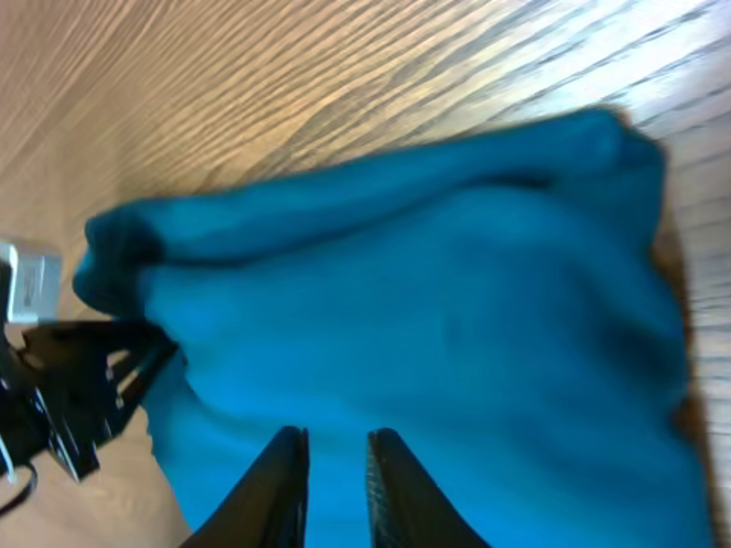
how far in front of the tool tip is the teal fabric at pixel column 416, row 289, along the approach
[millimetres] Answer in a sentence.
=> Counting only the direction the gripper points, the teal fabric is ahead of the jaw tips by 114 mm.
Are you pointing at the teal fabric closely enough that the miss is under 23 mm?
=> no
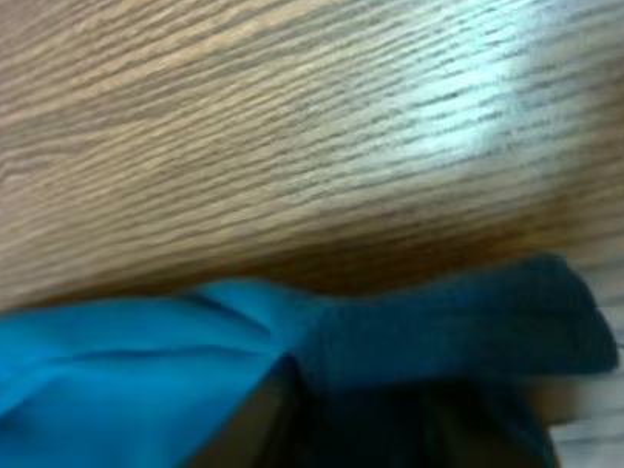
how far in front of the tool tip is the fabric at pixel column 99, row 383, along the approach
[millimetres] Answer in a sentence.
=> Counting only the direction the gripper points, the fabric is ahead of the jaw tips by 73 mm.
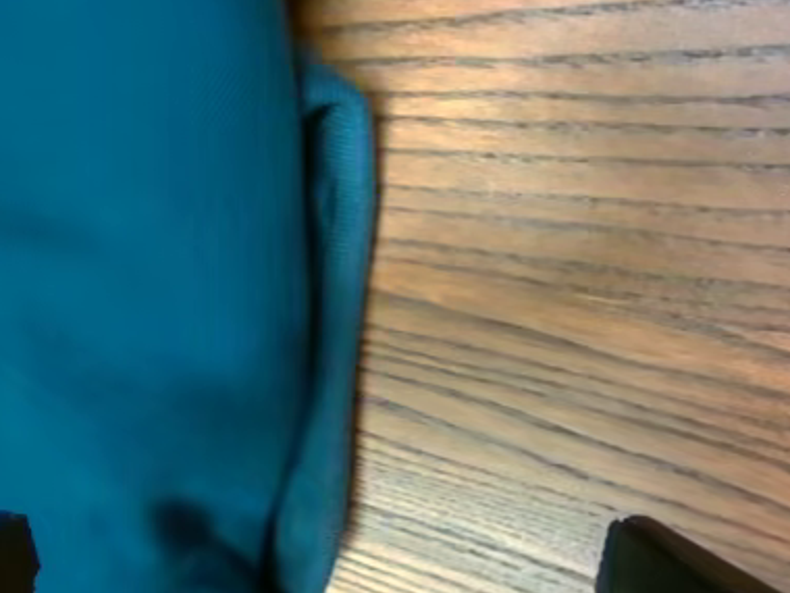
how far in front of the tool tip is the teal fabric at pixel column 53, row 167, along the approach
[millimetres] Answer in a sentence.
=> Counting only the direction the gripper points, the teal fabric is ahead of the jaw tips by 104 mm.
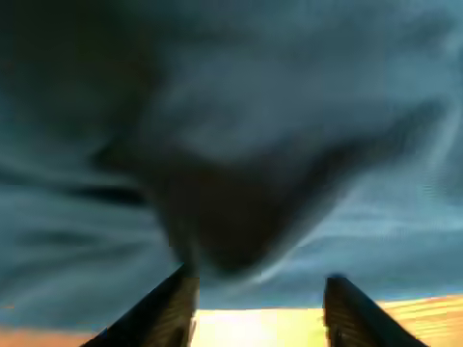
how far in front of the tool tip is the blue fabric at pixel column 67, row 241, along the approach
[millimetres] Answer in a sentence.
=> Counting only the direction the gripper points, the blue fabric is ahead of the jaw tips by 51 mm.
